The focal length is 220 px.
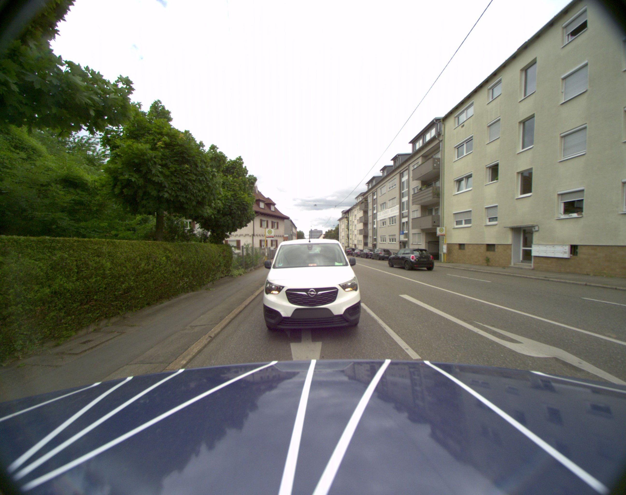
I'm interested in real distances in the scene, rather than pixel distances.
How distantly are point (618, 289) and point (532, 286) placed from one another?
2368 millimetres

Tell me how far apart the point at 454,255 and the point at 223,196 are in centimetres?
1942

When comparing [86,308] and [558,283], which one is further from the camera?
[558,283]

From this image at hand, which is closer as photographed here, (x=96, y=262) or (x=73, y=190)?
(x=96, y=262)

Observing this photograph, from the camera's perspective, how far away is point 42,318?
307cm

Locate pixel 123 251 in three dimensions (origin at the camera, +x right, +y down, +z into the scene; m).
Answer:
(-3.95, 0.03, 4.56)

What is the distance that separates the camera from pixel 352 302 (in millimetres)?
3693

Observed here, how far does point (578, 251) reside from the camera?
34.7 feet

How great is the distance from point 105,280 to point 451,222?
22714 millimetres

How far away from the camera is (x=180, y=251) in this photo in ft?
21.3

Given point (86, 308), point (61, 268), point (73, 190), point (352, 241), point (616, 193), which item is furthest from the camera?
point (352, 241)

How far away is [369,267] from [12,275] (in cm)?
1639

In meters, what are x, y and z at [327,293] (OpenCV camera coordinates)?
(0.21, 0.71, 3.54)

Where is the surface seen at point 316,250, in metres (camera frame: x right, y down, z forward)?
(0.06, 0.00, 5.05)

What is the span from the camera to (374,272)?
46.0ft

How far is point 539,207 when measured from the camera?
12.2 meters

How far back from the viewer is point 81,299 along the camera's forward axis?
355cm

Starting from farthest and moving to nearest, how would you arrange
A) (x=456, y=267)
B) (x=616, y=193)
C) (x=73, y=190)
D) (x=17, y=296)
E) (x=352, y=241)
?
(x=352, y=241) > (x=456, y=267) > (x=616, y=193) > (x=73, y=190) > (x=17, y=296)

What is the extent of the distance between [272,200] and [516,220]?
96.4 ft

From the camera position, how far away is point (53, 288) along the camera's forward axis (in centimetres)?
317

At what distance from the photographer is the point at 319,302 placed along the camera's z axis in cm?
345

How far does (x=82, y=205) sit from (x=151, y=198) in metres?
5.73

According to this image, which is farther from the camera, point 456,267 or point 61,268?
point 456,267
